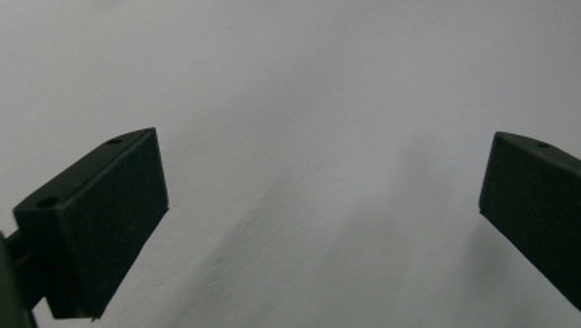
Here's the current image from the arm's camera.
(1) Is it the spot at pixel (97, 322) or the spot at pixel (52, 65) that's farther from the camera? Answer in a sentence.
Solution: The more distant is the spot at pixel (52, 65).
(2) Depth-wise, which is further back, the spot at pixel (132, 23) or the spot at pixel (425, 200)? Answer in a sentence.
Solution: That's the spot at pixel (132, 23).
(3) For this image, determine the depth of the spot at pixel (8, 49). Round it. Answer in a sentence.
Solution: It's roughly 19 cm from the lens.
(4) How distant is the spot at pixel (575, 41) from the spot at pixel (425, 200)? Round it. Tell me briefly.
Solution: Looks like 11 cm.
(5) what depth is the spot at pixel (575, 41) at
Round it. Tell me briefly.
Solution: Looks like 15 cm.
(6) Estimate how far from the lens the spot at pixel (0, 214) is. Round it. Tell me briefly.
Solution: 15 cm.
